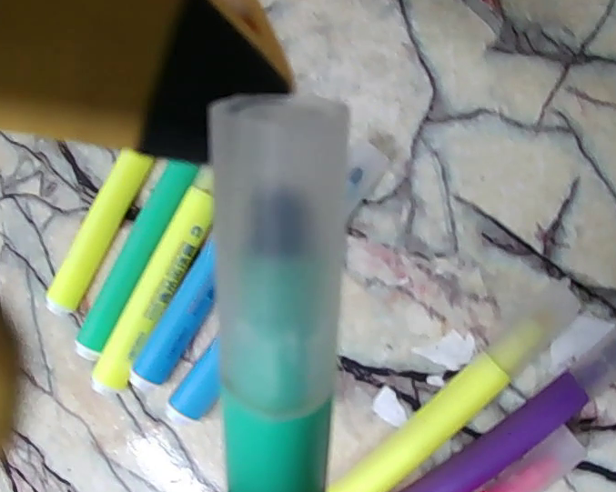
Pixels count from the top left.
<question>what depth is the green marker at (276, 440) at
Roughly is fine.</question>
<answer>0.07 meters or so.</answer>
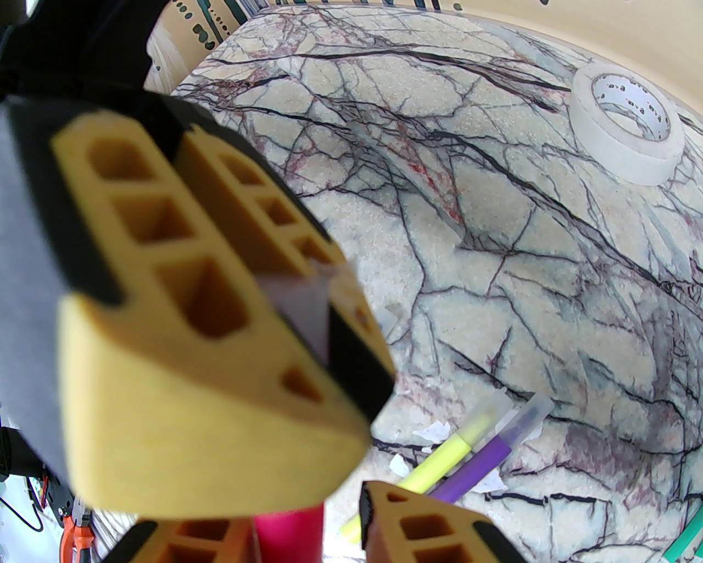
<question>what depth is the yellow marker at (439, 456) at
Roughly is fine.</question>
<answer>0.18 meters or so.</answer>
